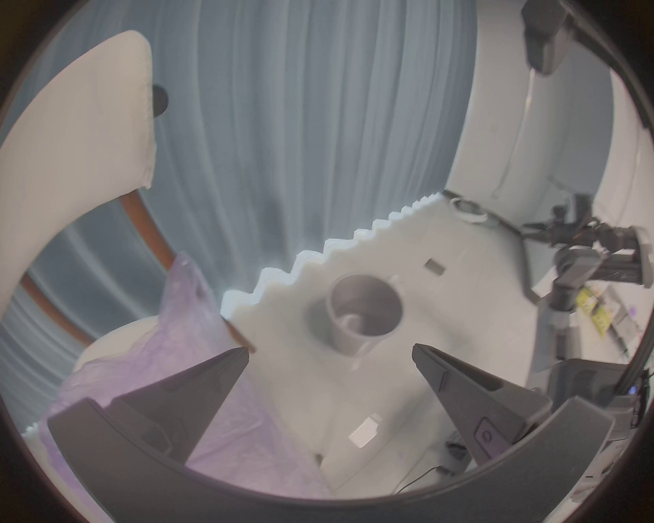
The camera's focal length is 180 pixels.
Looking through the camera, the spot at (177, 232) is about 403 mm away.
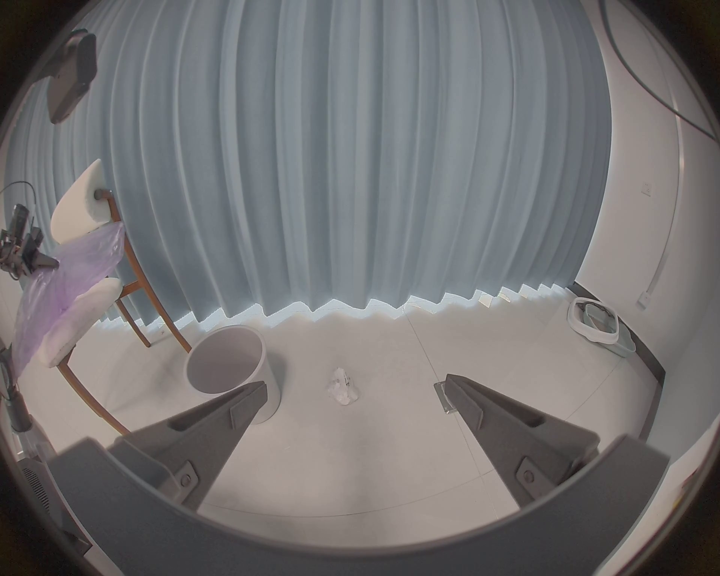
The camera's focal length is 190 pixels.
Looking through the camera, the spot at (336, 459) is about 414 mm away.
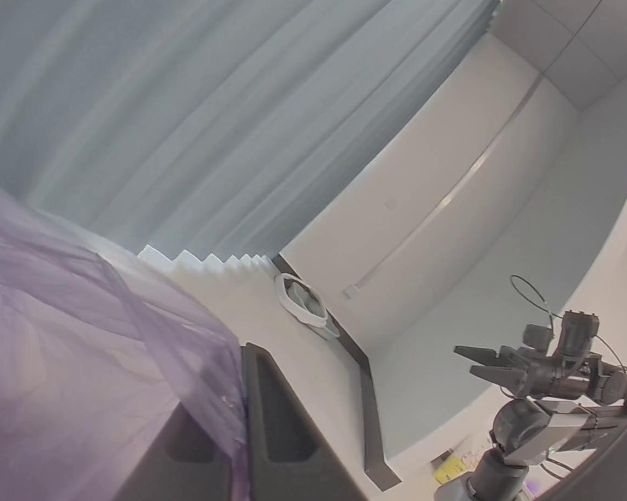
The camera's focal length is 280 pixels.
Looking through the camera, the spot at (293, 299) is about 1796 mm away.
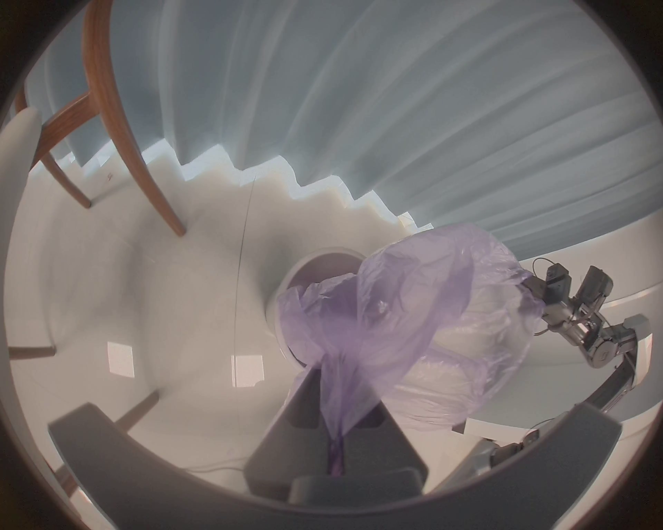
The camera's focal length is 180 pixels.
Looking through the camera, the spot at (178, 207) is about 379 mm away.
